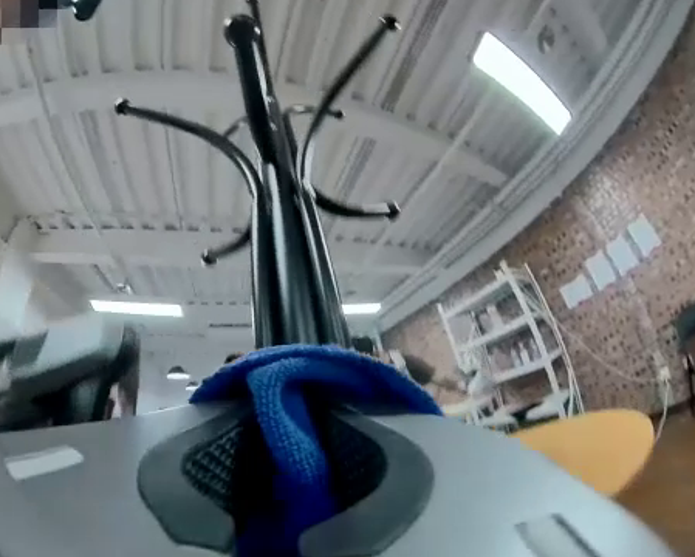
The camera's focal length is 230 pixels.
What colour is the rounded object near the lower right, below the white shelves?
The rounded object is yellow-orange.
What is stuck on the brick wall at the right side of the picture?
A row of white sheets of paper is on the brick wall.
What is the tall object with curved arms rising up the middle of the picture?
It is a black coat rack.
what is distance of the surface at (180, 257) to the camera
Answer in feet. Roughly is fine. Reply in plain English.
Approximately 7 ft.
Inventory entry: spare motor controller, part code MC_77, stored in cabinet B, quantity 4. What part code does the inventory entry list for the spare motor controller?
The part code listed is MC_77.
